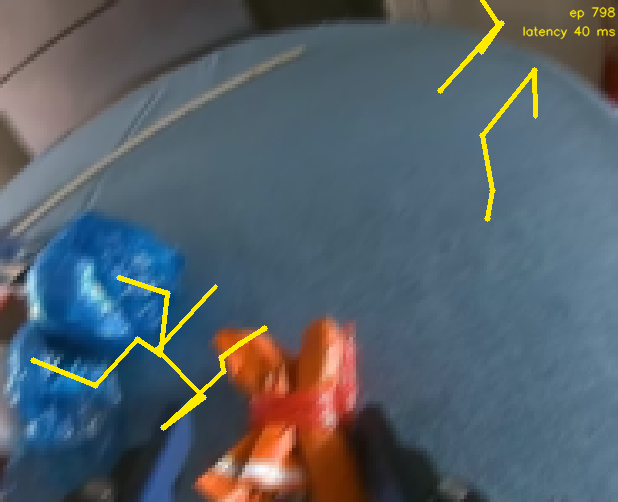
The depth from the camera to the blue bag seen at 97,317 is 14.6 centimetres.
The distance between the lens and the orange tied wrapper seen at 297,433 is 10.7 centimetres.
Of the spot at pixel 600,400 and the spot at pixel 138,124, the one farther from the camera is the spot at pixel 138,124.
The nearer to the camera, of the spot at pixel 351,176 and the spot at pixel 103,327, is the spot at pixel 103,327.
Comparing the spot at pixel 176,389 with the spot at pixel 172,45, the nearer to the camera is the spot at pixel 176,389.
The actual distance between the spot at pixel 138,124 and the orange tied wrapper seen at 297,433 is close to 44.7 centimetres.
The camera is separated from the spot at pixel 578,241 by 15.9 centimetres.
